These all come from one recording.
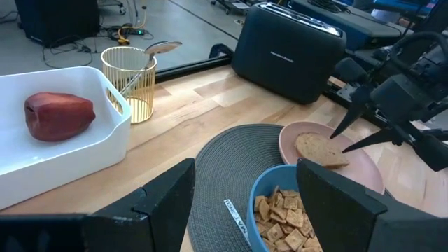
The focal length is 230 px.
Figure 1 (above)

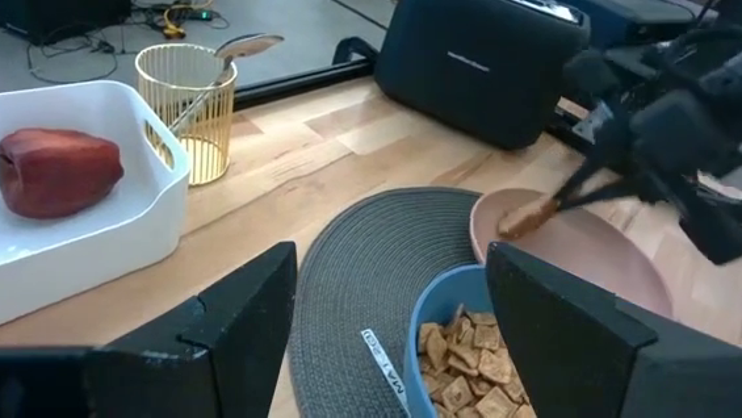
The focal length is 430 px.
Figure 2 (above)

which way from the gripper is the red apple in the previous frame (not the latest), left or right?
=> left
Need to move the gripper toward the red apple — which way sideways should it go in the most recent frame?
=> left
